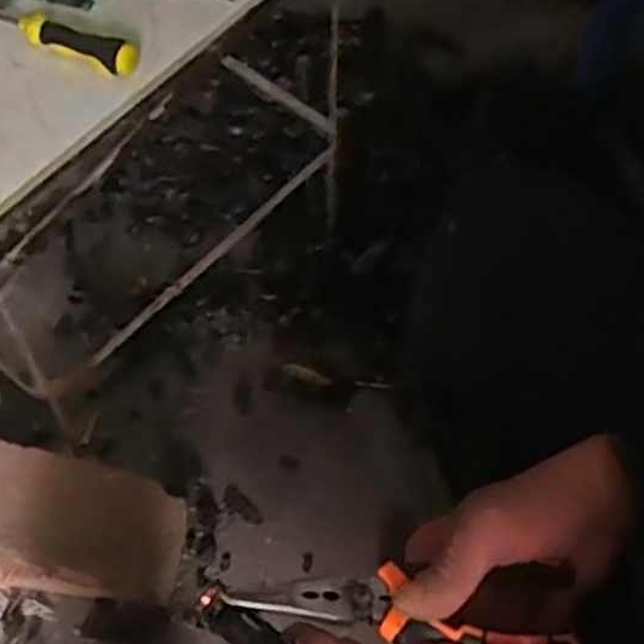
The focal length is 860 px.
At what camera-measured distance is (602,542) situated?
39.6cm

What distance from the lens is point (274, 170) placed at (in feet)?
3.417

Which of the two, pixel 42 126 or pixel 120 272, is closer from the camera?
pixel 42 126

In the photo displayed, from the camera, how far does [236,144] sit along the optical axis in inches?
41.05

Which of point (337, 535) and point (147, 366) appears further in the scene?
point (147, 366)

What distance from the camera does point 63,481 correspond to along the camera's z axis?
765mm

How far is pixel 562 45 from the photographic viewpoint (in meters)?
1.092

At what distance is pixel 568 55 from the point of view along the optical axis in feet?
3.556

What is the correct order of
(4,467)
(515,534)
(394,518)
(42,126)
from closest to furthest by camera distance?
(515,534)
(42,126)
(4,467)
(394,518)

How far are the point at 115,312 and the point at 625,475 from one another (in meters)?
0.674

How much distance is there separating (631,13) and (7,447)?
2.840 feet

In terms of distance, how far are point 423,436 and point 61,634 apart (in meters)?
0.404

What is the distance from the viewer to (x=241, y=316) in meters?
0.963

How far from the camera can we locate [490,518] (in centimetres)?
38.5

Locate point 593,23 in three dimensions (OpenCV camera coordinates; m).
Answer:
(0.335, -0.365, 1.091)

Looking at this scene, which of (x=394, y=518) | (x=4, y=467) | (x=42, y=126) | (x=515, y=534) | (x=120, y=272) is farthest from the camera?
(x=120, y=272)

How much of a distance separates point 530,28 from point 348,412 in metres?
0.572

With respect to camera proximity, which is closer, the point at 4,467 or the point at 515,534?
the point at 515,534

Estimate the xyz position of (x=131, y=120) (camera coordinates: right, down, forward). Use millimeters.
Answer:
(-120, -126, 548)

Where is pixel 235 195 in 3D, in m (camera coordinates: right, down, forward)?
(-0.104, -0.149, 1.040)

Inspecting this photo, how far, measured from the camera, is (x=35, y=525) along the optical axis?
29.18 inches

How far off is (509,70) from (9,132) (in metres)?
0.752

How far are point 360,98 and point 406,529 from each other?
1.685ft
